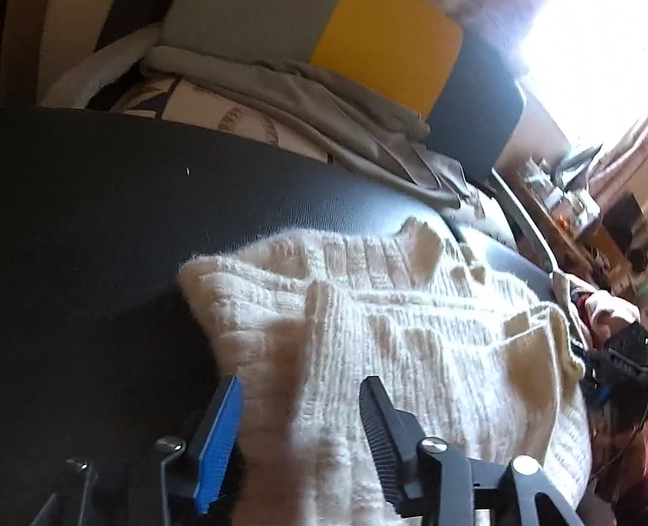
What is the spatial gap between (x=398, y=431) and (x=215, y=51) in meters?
0.804

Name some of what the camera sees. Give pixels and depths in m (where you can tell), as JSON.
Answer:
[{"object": "grey garment", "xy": [307, 106], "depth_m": 0.586}, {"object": "cream knitted sweater", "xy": [400, 351]}]

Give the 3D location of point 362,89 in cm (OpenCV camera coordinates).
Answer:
(9.8, -41.7, 69.3)

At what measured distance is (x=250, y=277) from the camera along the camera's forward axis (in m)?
0.167

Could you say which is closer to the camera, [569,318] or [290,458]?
[290,458]

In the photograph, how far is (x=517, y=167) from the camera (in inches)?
51.42

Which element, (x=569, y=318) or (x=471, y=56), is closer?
(x=569, y=318)

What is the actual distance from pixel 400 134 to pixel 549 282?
19.54 inches

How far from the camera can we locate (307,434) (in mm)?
114

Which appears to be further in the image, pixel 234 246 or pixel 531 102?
pixel 531 102

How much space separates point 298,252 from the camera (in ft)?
0.658

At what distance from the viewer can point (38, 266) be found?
0.442ft

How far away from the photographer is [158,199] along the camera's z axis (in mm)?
211

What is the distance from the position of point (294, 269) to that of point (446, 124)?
2.878 feet

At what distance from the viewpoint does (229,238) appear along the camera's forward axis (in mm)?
219

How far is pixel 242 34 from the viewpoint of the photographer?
0.601 metres

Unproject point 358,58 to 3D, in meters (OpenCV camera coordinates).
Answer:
(0.095, -0.519, 0.696)

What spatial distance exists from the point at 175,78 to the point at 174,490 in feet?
2.147
